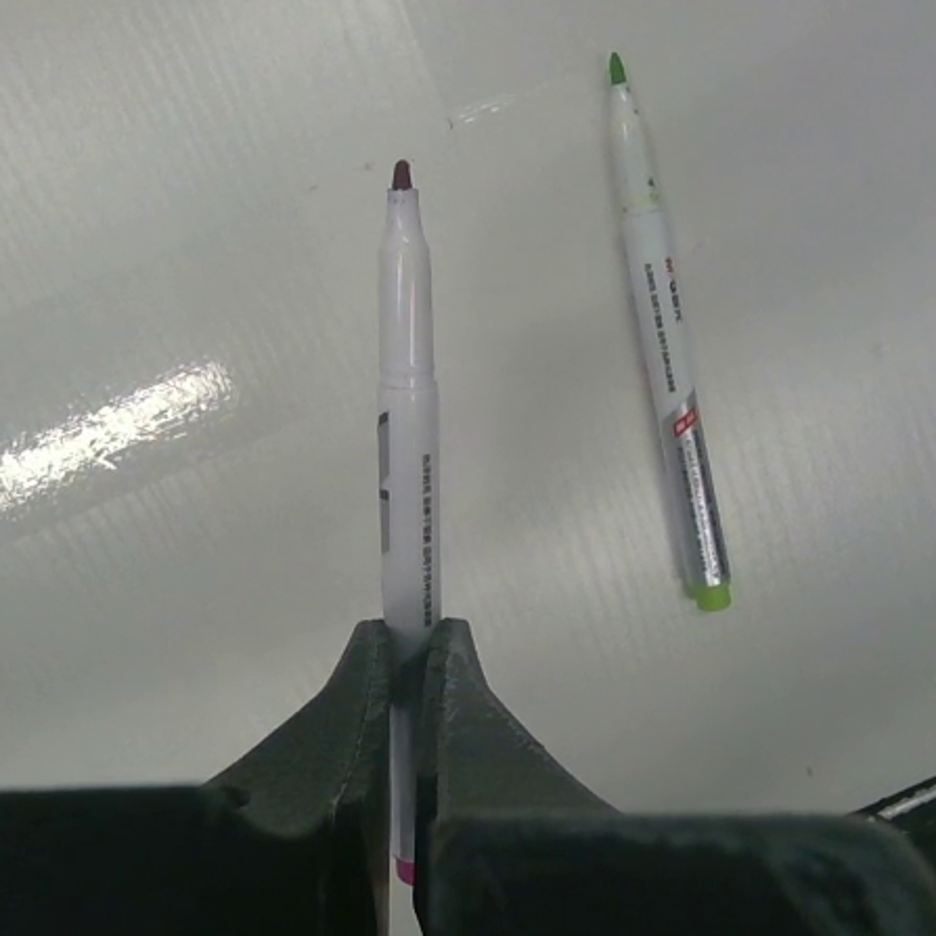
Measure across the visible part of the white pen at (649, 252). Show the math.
Real size ~ 13.4 cm
Edge pixels: (615, 54), (712, 609)
Apparent size = sqrt((712 - 615)**2 + (609 - 54)**2) = 563 px
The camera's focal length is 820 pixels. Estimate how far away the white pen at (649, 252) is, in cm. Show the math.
Depth = focal length * real size / apparent size = 820 * 13.4 / 563 = 19.5 cm
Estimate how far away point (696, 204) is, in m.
0.20
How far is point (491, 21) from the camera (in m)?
0.18
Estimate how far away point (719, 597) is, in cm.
20.6
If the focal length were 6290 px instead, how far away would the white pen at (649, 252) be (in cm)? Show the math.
Depth = focal length * real size / apparent size = 6290 * 13.4 / 563 = 149.7 cm
